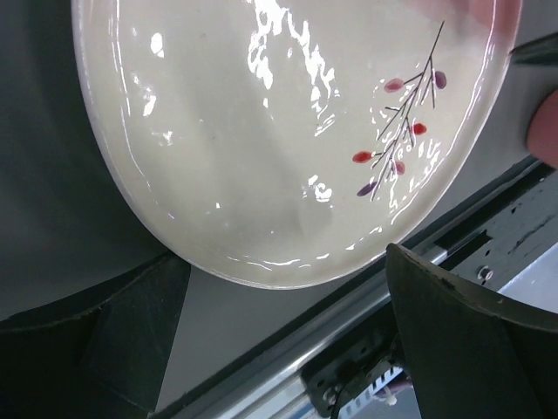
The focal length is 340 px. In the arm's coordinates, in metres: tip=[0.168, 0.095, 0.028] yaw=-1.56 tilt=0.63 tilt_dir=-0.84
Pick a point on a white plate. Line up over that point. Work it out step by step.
White plate: pixel (245, 117)
Spot straight below the gripper: (271, 239)
Gap right in the picture ≈ -0.010 m
Gap up in the picture ≈ 0.059 m
Picture right, in the arm's axes = (cos(yaw), sin(yaw)) = (cos(-1.56), sin(-1.56)) = (0.011, -1.000)
Picture up, in the arm's axes = (-sin(yaw), cos(yaw)) = (1.000, 0.011)
Move = gap right × picture right + gap up × picture up = -0.010 × (0.011, -1.000) + 0.059 × (1.000, 0.011) = (0.059, 0.011) m
Goal = tip + move = (0.168, 0.095) + (0.059, 0.011) = (0.227, 0.106) m
Length of the move = √(0.059² + 0.011²) = 0.060 m
Lined up before moving (within 0.02 m)? 0.060 ≥ 0.02, so no
